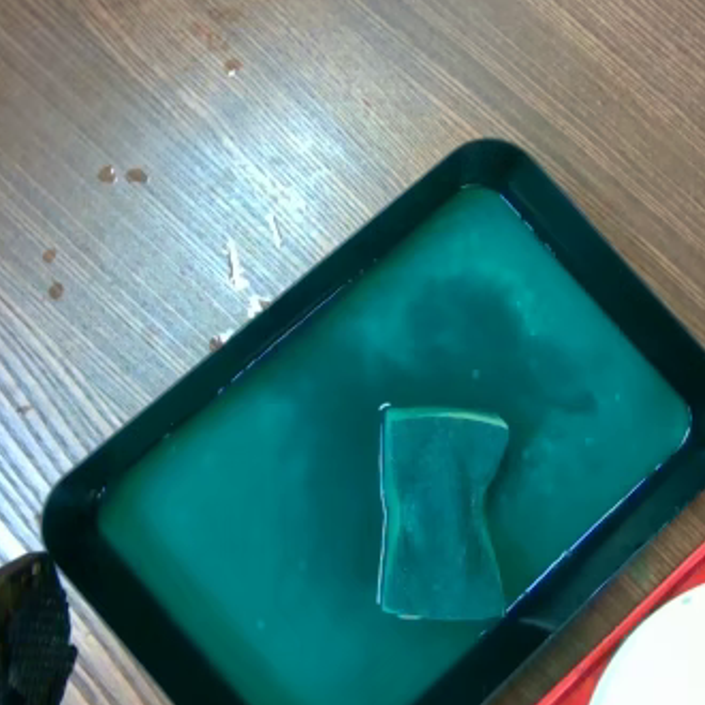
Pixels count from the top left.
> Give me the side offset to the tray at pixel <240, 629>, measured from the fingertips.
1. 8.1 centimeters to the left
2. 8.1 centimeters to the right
1
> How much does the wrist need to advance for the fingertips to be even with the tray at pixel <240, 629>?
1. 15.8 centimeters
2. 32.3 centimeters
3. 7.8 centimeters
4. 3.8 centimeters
1
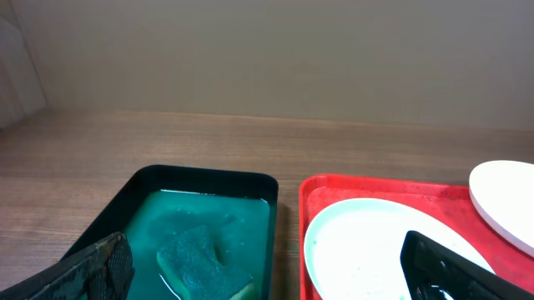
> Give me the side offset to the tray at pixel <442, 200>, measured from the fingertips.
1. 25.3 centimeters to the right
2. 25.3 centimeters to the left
1
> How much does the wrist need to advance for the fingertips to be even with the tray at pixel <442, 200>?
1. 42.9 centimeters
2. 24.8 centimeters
2
